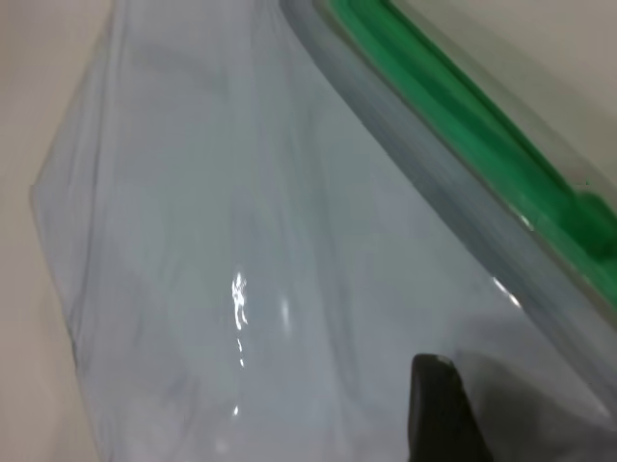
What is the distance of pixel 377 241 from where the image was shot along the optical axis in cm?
17.8

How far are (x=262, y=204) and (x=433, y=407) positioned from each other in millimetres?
127

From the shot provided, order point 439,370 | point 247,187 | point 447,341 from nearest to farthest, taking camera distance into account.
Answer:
point 439,370 → point 447,341 → point 247,187

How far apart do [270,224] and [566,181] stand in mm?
103

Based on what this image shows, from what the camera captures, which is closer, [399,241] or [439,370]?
[439,370]

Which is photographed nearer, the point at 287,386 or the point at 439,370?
the point at 439,370

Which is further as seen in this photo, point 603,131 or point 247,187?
point 247,187

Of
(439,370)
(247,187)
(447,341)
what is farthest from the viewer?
(247,187)

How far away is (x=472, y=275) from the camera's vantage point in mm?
155

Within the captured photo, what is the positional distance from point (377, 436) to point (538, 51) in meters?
0.11

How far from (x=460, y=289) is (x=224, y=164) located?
0.11 m

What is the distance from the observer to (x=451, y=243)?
0.16 meters

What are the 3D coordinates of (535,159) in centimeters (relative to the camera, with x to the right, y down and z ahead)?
(5.7, -1.9, 14.6)

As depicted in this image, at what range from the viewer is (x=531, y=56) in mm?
147

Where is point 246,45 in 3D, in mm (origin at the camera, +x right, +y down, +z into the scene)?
(-22, -74, 230)

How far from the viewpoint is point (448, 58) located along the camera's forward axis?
164 mm

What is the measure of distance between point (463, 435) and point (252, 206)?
14.0 cm

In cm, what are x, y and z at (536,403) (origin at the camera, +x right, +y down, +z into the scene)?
(5.6, 4.0, 14.2)

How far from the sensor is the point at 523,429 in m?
0.14

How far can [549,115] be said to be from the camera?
143mm

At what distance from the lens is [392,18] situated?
17.8 cm

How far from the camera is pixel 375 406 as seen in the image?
0.17 m
